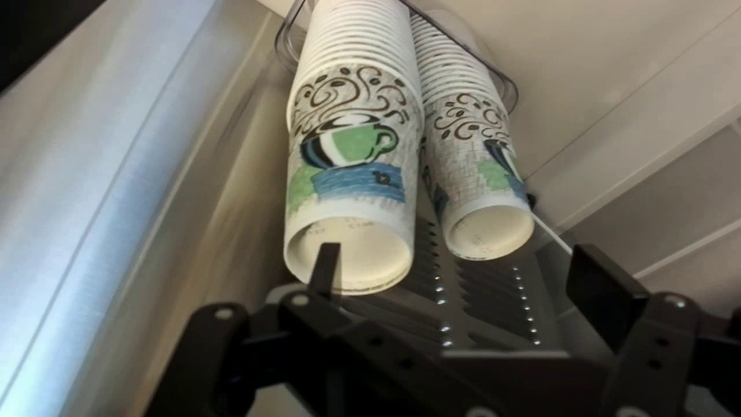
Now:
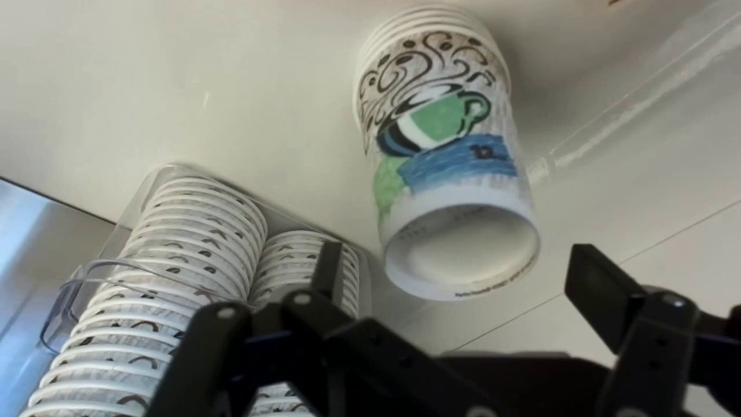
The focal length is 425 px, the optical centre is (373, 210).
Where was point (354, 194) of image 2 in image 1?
out of view
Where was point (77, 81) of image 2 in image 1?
out of view
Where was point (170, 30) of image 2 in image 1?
out of view
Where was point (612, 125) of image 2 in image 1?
out of view
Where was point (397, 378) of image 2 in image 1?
on the gripper
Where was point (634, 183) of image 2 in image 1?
out of view
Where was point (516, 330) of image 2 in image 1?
[604, 126]
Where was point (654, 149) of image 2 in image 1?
out of view
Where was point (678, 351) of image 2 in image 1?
on the gripper
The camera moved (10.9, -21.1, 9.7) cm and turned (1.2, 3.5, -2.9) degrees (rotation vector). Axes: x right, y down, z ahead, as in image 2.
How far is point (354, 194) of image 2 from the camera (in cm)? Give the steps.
Same point in image 1: out of view, so can't triangulate
Estimated depth ≈ 32.9 cm
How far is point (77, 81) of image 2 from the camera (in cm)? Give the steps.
Same point in image 1: out of view, so can't triangulate
Estimated depth ≈ 25.6 cm
